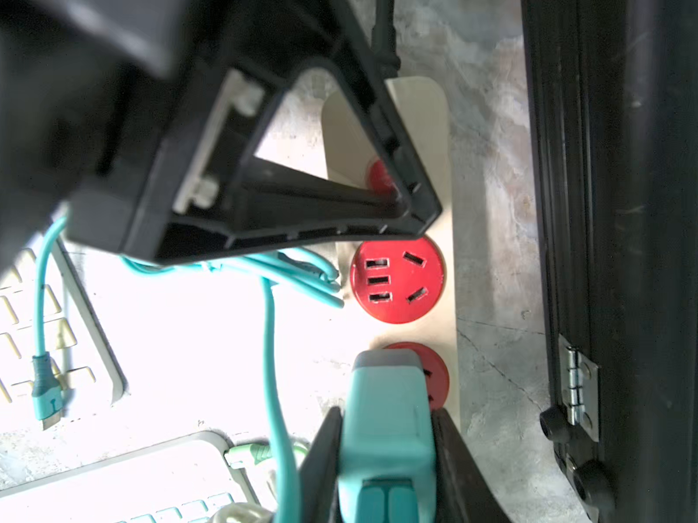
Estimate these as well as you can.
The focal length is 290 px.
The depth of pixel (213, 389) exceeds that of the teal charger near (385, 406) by 8.6 centimetres.
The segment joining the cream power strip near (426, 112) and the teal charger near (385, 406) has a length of 9.2 centimetres.
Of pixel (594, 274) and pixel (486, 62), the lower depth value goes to pixel (594, 274).
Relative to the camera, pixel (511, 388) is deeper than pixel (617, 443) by 5.9 centimetres.
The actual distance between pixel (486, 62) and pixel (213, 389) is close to 20.2 centimetres.
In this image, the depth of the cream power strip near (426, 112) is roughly 10.2 centimetres.
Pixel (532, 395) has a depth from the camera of 15.1 centimetres.
